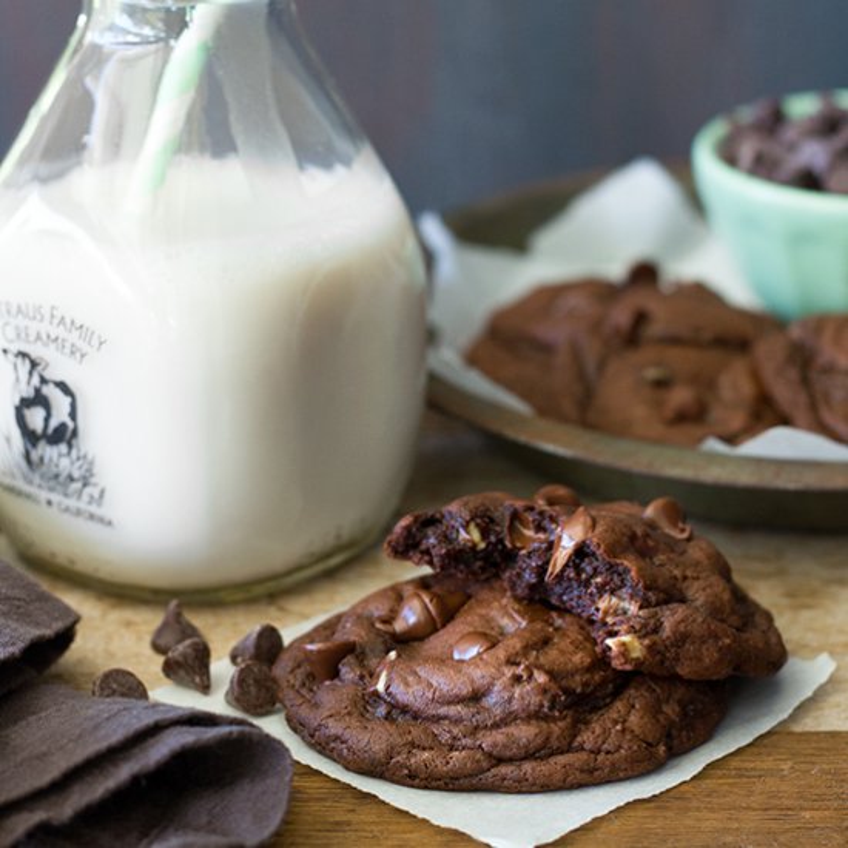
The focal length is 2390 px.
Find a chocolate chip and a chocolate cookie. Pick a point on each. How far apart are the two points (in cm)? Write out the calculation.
Chocolate chip: pixel (426, 614), depth ~ 45.9 cm
Chocolate cookie: pixel (481, 696), depth ~ 44.0 cm
Gap across the image ~ 1.7 cm
Depth gap = 45.9 - 44.0 = 1.9 cm
Distance = sqrt(gap across the image**2 + depth gap**2) = sqrt(1.7**2 + 1.9**2) = 2.5 cm
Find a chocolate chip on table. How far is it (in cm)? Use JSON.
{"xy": [173, 629], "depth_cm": 48.2}
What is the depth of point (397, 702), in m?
0.443
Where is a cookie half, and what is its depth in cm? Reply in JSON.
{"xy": [605, 577], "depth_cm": 45.0}
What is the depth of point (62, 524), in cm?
50.4
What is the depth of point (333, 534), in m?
0.516
